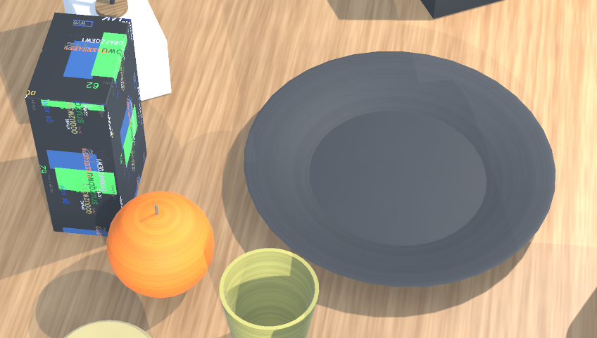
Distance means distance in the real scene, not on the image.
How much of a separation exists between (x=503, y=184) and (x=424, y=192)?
0.07 m

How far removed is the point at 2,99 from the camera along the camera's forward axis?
115.2 cm

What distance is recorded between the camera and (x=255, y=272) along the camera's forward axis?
958 millimetres

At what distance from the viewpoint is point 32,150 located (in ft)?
3.65

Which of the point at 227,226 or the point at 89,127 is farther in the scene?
the point at 227,226

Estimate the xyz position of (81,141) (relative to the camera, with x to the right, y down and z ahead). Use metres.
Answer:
(-0.164, -0.021, 0.963)

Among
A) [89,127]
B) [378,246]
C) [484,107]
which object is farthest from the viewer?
[484,107]

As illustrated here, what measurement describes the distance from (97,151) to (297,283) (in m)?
0.18

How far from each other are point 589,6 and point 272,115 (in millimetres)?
350

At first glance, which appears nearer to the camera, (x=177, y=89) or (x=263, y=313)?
(x=263, y=313)

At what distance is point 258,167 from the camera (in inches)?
42.41

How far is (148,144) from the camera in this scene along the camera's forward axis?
1.12m

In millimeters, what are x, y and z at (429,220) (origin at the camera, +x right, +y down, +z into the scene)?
(109, 43, 1063)

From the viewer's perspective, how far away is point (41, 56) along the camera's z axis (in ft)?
3.15

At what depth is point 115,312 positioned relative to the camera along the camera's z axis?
1004mm

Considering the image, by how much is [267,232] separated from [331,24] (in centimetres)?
25.9

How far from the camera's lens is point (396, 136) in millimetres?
1123
